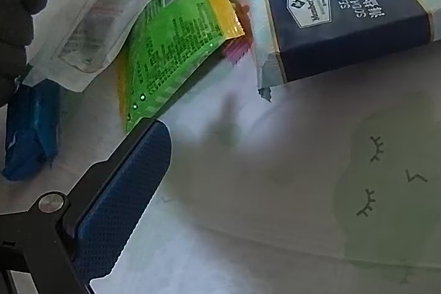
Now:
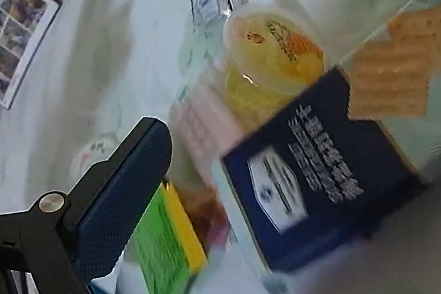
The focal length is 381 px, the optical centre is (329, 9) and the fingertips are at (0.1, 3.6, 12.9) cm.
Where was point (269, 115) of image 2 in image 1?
out of view
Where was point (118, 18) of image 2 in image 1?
out of view
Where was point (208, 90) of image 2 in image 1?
out of view
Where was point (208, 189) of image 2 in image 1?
[242, 7]
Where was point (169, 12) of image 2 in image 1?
out of view
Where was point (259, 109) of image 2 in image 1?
out of view
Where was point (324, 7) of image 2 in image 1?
out of view
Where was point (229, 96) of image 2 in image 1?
out of view
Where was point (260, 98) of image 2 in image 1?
out of view
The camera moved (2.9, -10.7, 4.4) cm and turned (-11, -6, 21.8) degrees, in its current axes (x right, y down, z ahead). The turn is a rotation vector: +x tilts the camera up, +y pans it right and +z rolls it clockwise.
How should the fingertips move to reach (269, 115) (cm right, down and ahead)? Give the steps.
In image 1: out of view, so can't triangulate
Depth ≈ 15.4 cm
Right of the camera = (x − centre x) × depth / focal length = (269 − 329) × 15.4 / 381 = -2.4 cm
Down from the camera = (y − centre y) × depth / focal length = (115 − 9) × 15.4 / 381 = 4.3 cm
From the fingertips = (right, down, depth) − fingertips = (-2.4, 4.3, 15.4) − (0.1, 3.6, 12.9) = (-2.5, 0.7, 2.5) cm
Is that point where the fingertips would close? no
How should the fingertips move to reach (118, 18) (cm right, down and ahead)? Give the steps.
In image 1: out of view, so can't triangulate
Depth ≈ 30.9 cm
Right of the camera ≈ -19.2 cm
Down from the camera ≈ 0.9 cm
From the fingertips = (right, down, depth) − fingertips = (-19.2, 0.9, 30.9) − (0.1, 3.6, 12.9) = (-19.3, -2.7, 18.0) cm
Is that point where the fingertips would close? no
